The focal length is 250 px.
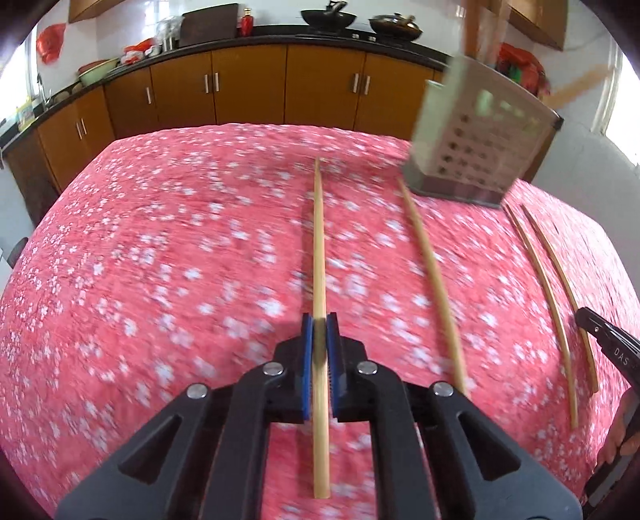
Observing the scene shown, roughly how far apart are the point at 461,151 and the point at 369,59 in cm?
111.2

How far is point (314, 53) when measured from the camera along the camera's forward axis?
2.758 ft

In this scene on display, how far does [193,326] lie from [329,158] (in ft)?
0.664

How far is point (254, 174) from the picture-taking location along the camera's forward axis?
0.688ft

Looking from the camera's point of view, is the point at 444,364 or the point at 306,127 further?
the point at 306,127

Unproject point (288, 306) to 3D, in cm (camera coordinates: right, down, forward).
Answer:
(-1.7, 2.5, 13.4)

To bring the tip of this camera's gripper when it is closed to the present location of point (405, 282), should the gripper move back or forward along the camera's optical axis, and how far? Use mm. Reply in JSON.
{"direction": "forward", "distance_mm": 21}

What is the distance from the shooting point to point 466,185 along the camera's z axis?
207mm

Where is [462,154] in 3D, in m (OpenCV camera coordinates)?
(0.129, -0.096, 0.180)

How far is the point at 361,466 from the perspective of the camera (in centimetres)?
8.4

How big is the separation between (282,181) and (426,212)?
0.131m

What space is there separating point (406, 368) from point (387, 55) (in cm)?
130.3

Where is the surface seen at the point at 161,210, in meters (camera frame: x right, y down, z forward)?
(-0.133, -0.043, 0.173)

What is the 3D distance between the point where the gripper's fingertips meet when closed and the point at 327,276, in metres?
0.032

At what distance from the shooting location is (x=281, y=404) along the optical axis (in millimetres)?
62

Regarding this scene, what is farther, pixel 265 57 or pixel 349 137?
pixel 265 57

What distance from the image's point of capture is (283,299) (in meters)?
0.137

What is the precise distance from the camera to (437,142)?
17.4 centimetres

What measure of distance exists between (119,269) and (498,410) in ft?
0.882

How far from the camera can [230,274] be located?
0.143 m

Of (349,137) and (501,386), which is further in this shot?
(349,137)

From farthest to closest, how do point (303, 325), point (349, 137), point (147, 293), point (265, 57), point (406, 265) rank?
point (265, 57) > point (349, 137) > point (406, 265) > point (147, 293) > point (303, 325)

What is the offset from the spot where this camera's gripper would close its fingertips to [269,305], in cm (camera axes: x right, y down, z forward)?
(-2.7, -1.0, 0.3)

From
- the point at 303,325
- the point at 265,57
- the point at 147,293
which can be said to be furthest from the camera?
the point at 265,57

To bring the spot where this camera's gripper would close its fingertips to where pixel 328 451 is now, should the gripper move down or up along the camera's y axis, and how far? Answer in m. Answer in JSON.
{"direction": "down", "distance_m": 0.051}

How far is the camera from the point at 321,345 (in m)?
0.114

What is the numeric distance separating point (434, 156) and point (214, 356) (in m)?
0.222
